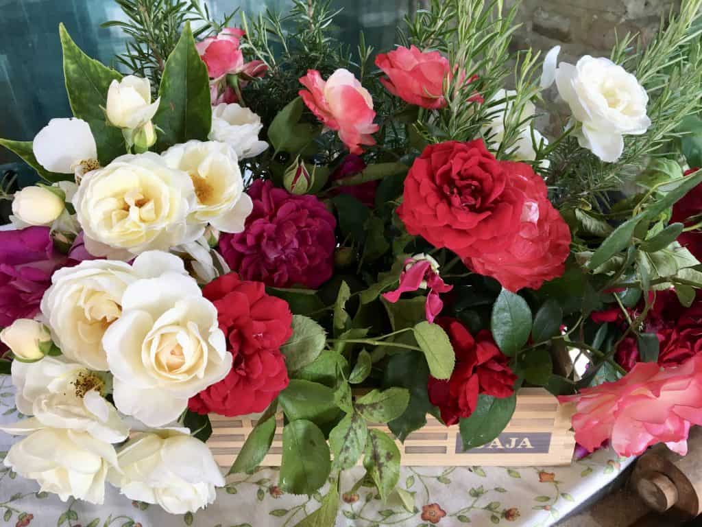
Give the 3D distance separating the yellow-centered white rose at pixel (164, 347) and the wooden crate at pixel (440, 441). Reply in plain English. Answer: I get 27.9 centimetres.
Give the 3D distance separating the spot at pixel (319, 370) and the red rose at pixel (247, 347). Reply in plain English. Answer: I get 9.0 centimetres.
Give the 3D distance separating the red rose bloom cluster at pixel (486, 213) and the green leaf at pixel (90, 95). Reply in plain English. Answer: I get 27.9 centimetres.
Give the 3D distance separating the spot at pixel (88, 350) and the spot at pixel (485, 226). Reply in plain English. Answer: I get 24.7 centimetres.
Please identify which of the red rose bloom cluster at pixel (486, 213) and the spot at pixel (541, 429) is nearest the camera. Reply in plain English. Answer: The red rose bloom cluster at pixel (486, 213) is closer to the camera.
Need depth of the spot at pixel (88, 350) from the camera. Reply in plain English. Answer: Approximately 46.7 centimetres.
What's the range from the camera to the yellow-centered white rose at pixel (164, 347)? Reply in plain English. Answer: I'd estimate 45.2 centimetres.
What's the range from the camera to the red rose at pixel (247, 347)? Reply in plain English. Answer: That's 47.7 centimetres.
